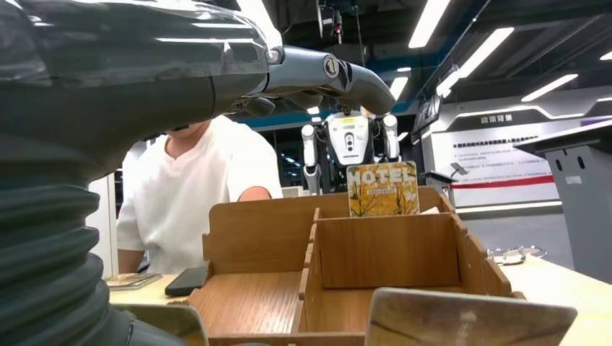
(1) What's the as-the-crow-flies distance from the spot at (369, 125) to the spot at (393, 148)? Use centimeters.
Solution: 22.7
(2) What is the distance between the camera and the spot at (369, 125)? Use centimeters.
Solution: 207.3
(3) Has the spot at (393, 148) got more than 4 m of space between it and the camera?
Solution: nope
